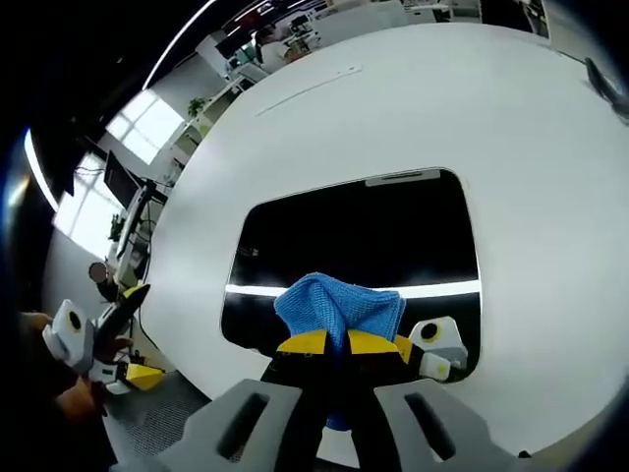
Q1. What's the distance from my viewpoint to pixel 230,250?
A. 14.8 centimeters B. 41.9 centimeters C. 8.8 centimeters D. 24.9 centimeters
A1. D. 24.9 centimeters

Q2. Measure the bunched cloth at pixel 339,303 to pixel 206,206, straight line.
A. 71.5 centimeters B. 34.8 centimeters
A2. B. 34.8 centimeters

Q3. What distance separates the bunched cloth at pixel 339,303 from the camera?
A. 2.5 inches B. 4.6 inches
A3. B. 4.6 inches

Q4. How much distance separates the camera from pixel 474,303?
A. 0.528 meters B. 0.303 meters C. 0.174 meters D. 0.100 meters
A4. D. 0.100 meters

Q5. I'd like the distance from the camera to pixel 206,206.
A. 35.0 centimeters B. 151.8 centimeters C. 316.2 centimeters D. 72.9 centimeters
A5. A. 35.0 centimeters

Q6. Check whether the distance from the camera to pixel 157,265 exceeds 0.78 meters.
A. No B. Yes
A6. A. No

